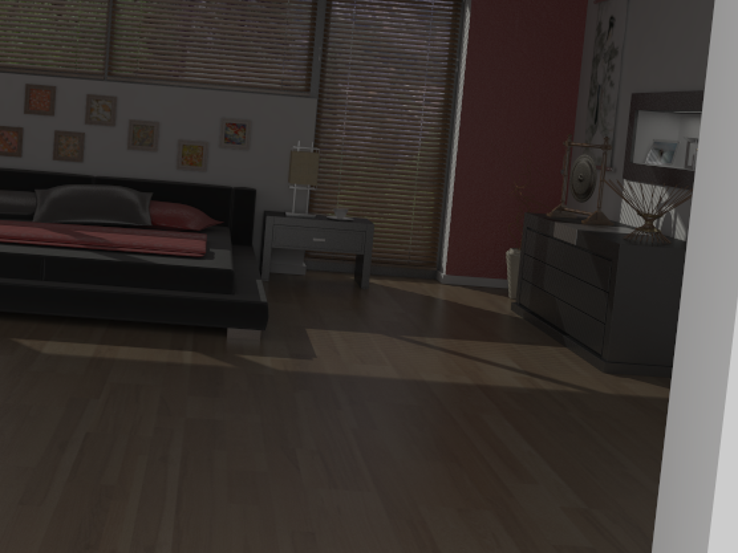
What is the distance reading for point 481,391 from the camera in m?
4.97

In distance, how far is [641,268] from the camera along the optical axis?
221 inches

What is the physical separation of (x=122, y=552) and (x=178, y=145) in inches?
207

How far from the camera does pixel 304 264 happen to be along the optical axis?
8.10 meters

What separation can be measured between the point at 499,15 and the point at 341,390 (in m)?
4.14

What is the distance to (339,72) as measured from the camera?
8155mm

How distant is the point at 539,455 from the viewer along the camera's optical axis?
4.08 meters

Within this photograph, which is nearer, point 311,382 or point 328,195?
point 311,382

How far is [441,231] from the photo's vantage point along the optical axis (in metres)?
8.43

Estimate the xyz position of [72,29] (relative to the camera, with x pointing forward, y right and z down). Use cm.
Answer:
(787, -203, -169)

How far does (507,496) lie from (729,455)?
185cm

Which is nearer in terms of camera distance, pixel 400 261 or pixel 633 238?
pixel 633 238

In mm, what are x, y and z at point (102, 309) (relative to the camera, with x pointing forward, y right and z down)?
(5459, -1249, 157)

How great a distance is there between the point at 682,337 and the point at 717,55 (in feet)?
1.47

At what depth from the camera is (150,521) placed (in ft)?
9.97

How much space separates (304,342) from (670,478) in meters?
3.77

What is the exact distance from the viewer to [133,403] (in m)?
4.19

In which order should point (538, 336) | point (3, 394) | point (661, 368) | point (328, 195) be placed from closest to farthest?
point (3, 394)
point (661, 368)
point (538, 336)
point (328, 195)

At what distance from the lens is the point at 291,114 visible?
7.88 metres

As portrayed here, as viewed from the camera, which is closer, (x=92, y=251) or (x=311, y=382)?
(x=311, y=382)

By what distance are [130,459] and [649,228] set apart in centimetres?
321

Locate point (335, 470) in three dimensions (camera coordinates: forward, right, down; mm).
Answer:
(3661, -107, 595)

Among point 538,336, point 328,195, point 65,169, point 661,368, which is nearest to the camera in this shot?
point 661,368
